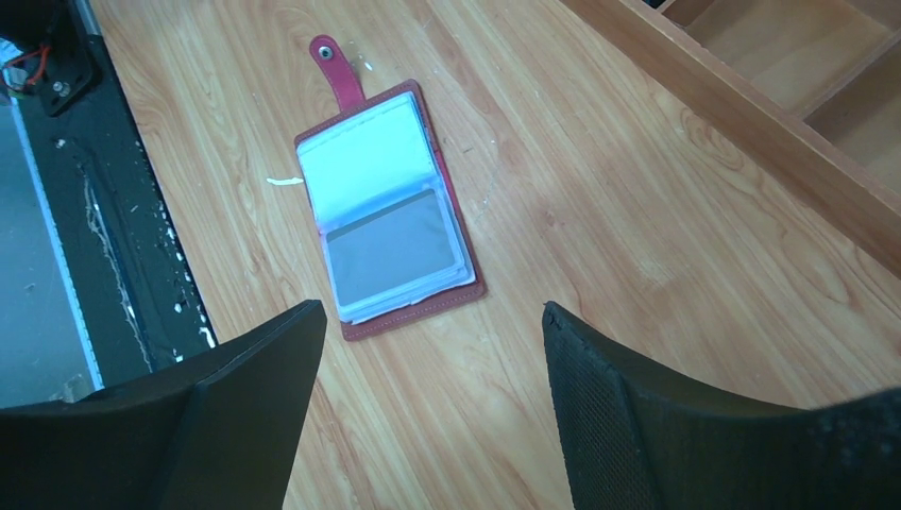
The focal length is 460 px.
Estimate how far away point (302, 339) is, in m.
0.130
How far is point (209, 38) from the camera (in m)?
0.392
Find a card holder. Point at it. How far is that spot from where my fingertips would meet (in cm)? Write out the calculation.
Where the fingertips would meet: at (428, 312), depth ≈ 14.9 cm
Card holder: at (395, 239), depth ≈ 29.8 cm
Ahead = object depth - fingertip depth = 29.8 - 14.9 = 14.9 cm
Right of the fingertips ≈ -2.7 cm
Down from the fingertips ≈ -2.8 cm
Distance = √(ahead² + right² + down²) = √(14.9² + (-2.7)² + (-2.8)²) = 15.4 cm
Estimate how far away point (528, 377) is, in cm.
27.4
